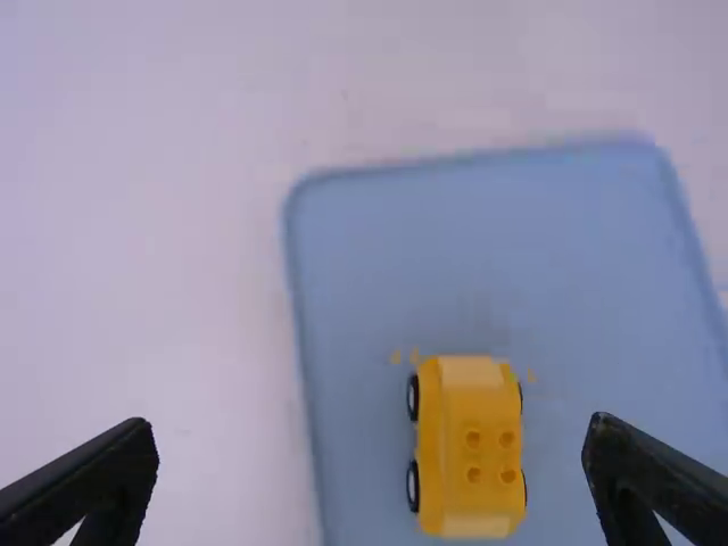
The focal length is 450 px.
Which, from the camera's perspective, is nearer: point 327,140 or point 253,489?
point 253,489

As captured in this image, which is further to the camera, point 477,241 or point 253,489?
point 477,241

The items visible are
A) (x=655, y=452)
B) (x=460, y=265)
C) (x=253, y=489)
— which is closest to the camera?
(x=655, y=452)

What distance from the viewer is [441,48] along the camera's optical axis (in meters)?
0.322

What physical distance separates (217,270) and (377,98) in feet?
0.528

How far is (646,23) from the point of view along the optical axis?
0.333m

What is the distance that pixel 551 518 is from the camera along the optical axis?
0.803ft

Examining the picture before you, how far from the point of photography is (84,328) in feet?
0.897

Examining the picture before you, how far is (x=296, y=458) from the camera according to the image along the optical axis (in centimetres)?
26.2

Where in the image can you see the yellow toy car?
(471, 444)

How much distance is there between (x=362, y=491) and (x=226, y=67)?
0.963ft

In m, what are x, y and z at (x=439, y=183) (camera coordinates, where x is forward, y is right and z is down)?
(0.299, 0.050, -0.063)

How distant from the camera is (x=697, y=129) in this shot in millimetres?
313

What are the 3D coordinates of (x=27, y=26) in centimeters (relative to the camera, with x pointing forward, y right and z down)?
(31.5, -24.0, -17.9)

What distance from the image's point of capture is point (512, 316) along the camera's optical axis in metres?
0.282

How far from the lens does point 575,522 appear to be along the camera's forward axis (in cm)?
24.4

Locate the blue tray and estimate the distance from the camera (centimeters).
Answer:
(353, 273), 28.4 centimeters

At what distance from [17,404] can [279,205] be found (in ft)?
0.646

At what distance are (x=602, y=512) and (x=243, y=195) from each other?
0.263m
